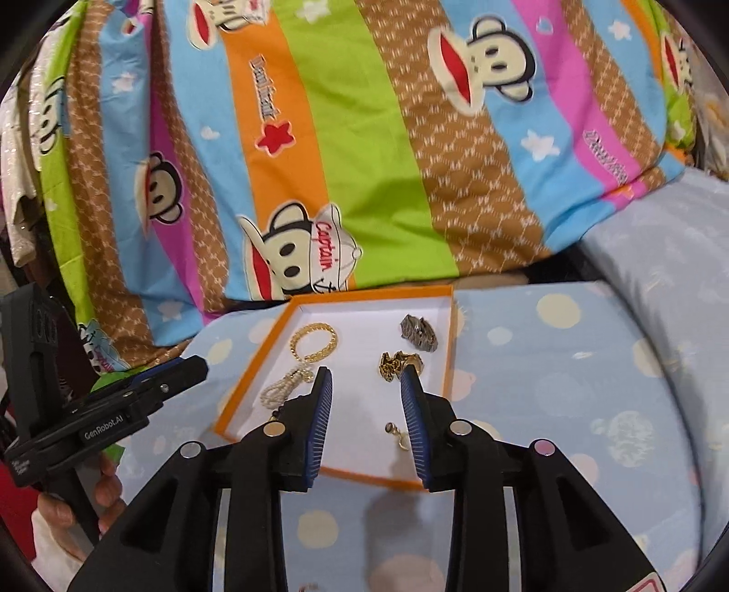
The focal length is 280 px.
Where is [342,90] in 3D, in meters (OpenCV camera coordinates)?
(-0.040, -0.361, 0.370)

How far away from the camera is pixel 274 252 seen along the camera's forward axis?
0.43 metres

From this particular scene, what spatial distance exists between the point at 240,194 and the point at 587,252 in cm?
53.4

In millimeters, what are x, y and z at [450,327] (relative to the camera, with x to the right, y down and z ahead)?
(78, 19, 252)

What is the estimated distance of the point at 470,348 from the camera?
0.26 meters

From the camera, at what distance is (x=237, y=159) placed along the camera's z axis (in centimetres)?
41.1

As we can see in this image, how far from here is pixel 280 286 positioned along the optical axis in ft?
1.51

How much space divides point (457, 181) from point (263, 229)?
12.25 inches

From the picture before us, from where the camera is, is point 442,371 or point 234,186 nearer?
point 442,371

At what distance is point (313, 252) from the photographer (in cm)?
44.2

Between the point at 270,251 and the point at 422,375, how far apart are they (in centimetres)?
31.4

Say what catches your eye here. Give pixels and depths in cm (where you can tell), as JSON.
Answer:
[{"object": "plain pale blue pillow", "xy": [660, 255]}, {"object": "striped multicoloured cartoon-monkey quilt", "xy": [364, 136], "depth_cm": 38.5}]

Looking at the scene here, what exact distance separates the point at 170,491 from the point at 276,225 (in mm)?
437

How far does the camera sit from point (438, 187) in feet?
1.22

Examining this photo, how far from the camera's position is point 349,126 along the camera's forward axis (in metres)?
0.39

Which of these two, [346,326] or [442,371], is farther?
[346,326]

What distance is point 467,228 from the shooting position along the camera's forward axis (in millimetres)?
352
